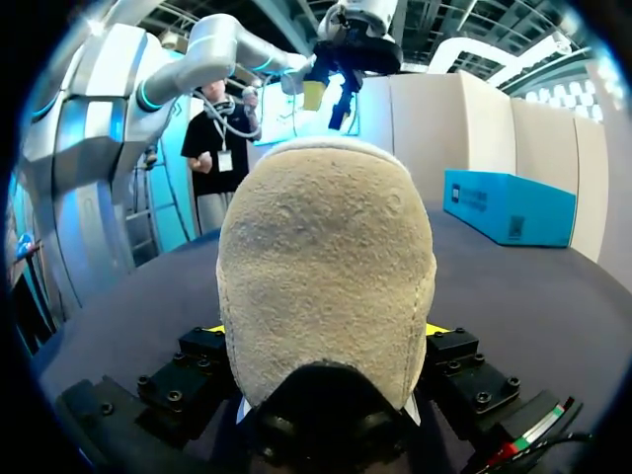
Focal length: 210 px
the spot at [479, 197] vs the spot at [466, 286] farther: the spot at [479, 197]
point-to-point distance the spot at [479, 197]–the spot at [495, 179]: 81mm
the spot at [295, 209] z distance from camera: 53mm
